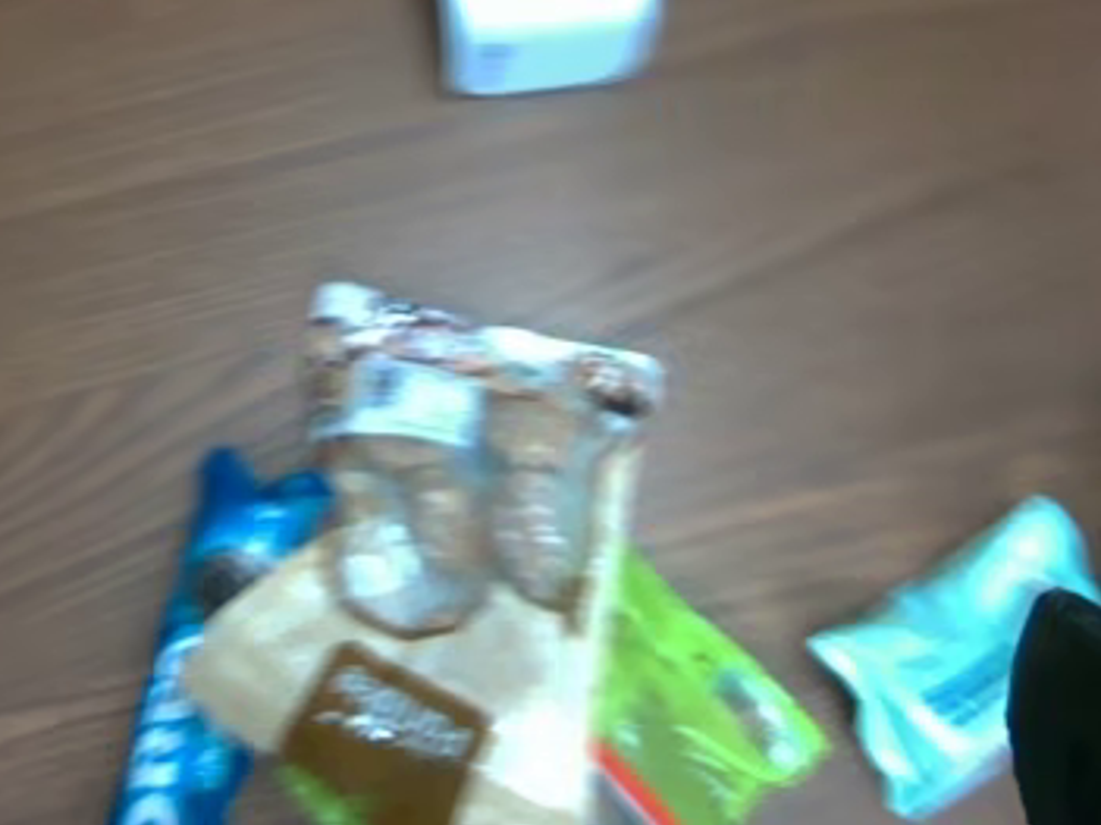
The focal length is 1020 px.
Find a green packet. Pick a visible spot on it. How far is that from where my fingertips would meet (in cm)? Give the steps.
Where the fingertips would meet: at (449, 649), depth ≈ 9.5 cm
Green packet: at (710, 741), depth ≈ 41.0 cm
Ahead = object depth - fingertip depth = 41.0 - 9.5 = 31.5 cm
Right of the fingertips ≈ 10.2 cm
Down from the fingertips ≈ 14.9 cm
Straight-line distance = √(ahead² + right² + down²) = √(31.5² + 10.2² + 14.9²) = 36.3 cm
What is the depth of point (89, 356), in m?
0.458
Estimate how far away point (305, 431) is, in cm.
45.5
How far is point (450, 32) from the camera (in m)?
0.467
